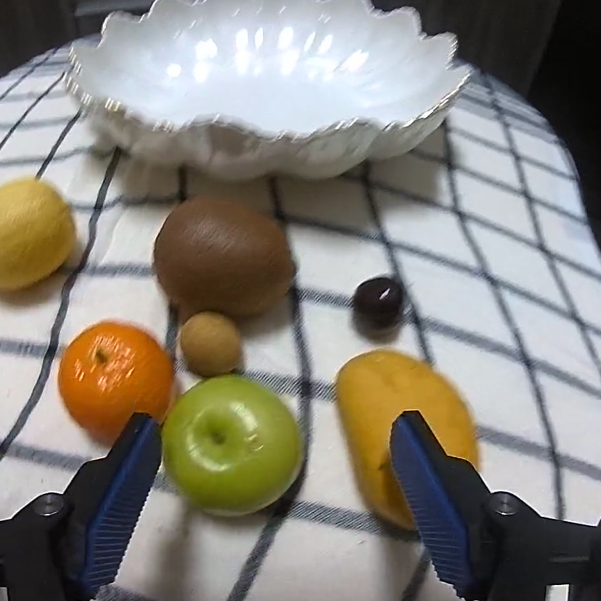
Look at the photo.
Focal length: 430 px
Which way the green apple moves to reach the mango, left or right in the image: right.
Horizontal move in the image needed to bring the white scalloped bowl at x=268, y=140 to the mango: right.
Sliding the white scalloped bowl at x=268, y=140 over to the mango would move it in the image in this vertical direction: down.
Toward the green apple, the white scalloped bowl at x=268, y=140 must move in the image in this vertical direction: down.
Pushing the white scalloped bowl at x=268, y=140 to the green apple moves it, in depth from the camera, closer
